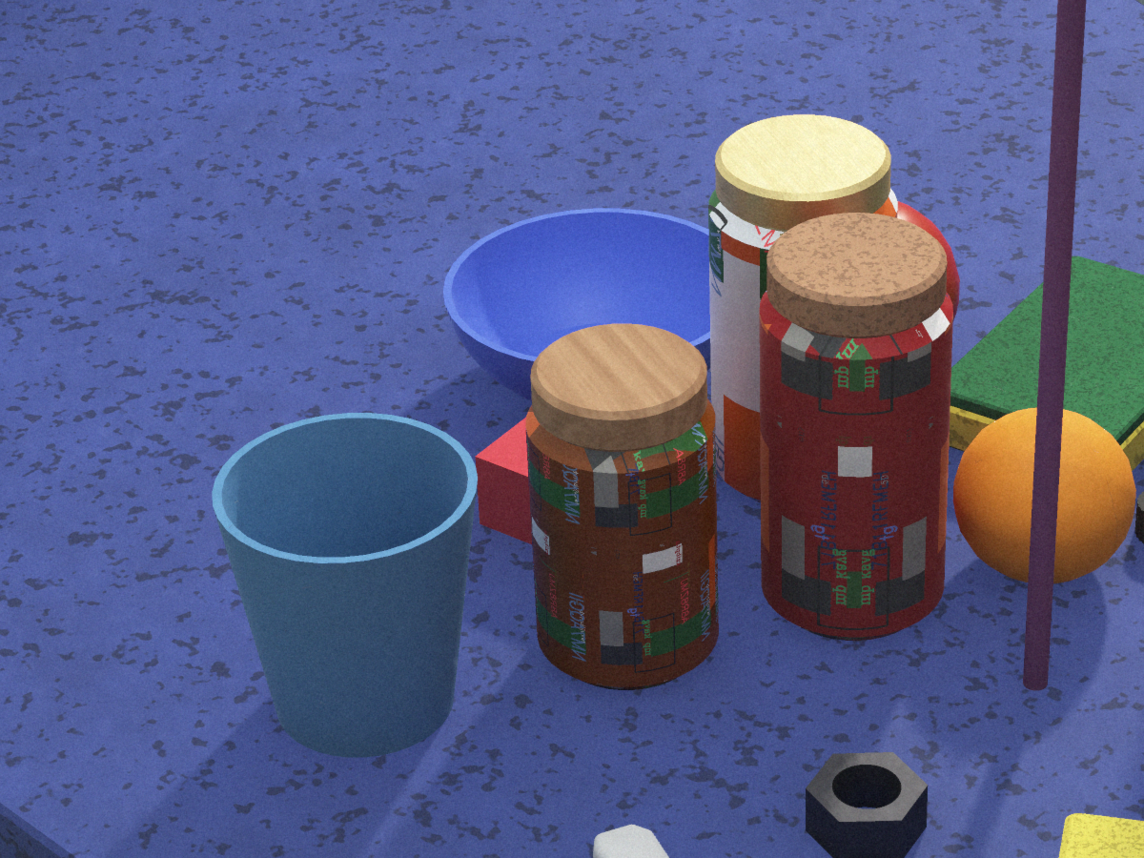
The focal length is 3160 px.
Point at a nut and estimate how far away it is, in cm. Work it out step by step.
Location: (866, 789)
Endpoints: (806, 805), (927, 805)
Span in the image = 927 - 806 = 121 px
Real span ~ 3.7 cm
Depth = focal length * real span / span in the image = 3160 * 3.7 / 121 = 96.6 cm
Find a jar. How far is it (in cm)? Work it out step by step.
Location: (623, 505)
Endpoints: (614, 324), (635, 689)
Span in the image = sqrt((635 - 614)**2 + (689 - 324)**2) = 366 px
Real span ~ 11.8 cm
Depth = focal length * real span / span in the image = 3160 * 11.8 / 366 = 101.9 cm
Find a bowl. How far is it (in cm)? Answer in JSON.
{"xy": [577, 285], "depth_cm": 121.5}
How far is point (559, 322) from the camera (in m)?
1.210
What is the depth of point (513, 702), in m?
1.026
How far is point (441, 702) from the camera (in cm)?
101.0
